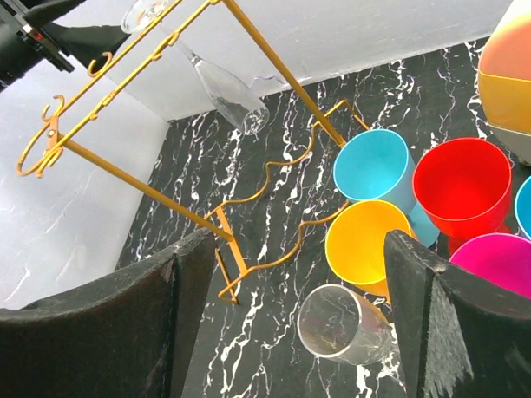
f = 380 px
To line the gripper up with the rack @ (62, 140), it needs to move 237 mm to the left.
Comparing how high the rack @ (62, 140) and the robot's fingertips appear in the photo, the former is higher.
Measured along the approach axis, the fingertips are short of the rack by 194 mm.
